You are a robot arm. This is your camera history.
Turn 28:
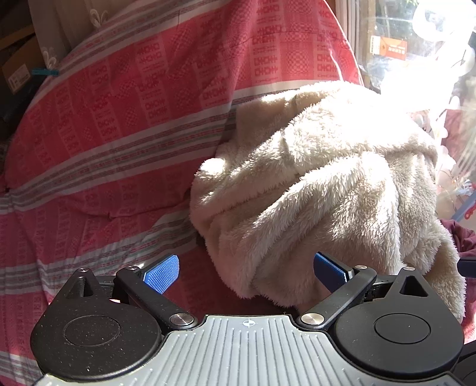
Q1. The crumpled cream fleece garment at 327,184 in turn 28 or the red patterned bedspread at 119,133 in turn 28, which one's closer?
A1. crumpled cream fleece garment

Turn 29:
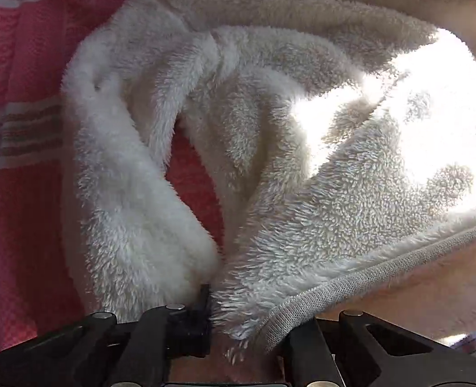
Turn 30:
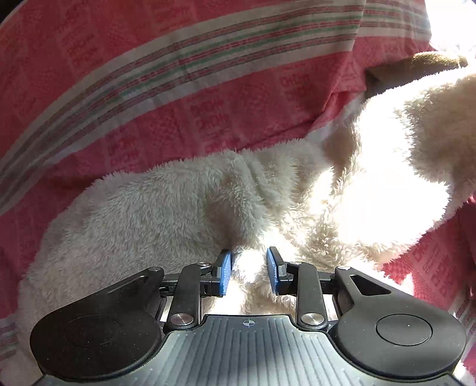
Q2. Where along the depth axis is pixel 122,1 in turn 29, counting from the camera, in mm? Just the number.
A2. 348

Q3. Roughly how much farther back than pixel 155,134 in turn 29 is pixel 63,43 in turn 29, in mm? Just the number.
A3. 90

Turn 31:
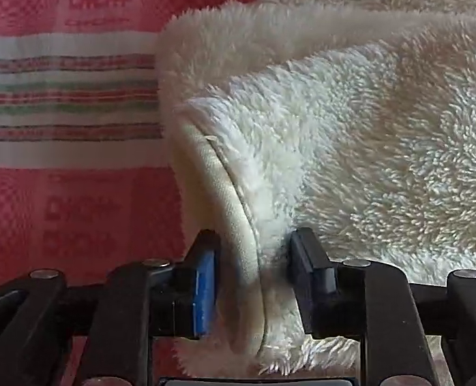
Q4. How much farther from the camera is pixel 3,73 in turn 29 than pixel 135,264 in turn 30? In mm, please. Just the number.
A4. 166

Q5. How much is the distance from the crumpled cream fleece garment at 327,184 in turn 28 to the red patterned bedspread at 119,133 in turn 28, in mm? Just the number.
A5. 400

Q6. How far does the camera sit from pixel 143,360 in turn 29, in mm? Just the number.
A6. 67

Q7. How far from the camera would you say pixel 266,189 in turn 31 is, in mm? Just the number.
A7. 144

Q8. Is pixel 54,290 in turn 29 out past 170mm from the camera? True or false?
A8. true

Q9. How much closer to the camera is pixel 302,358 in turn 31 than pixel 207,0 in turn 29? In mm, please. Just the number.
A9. 105

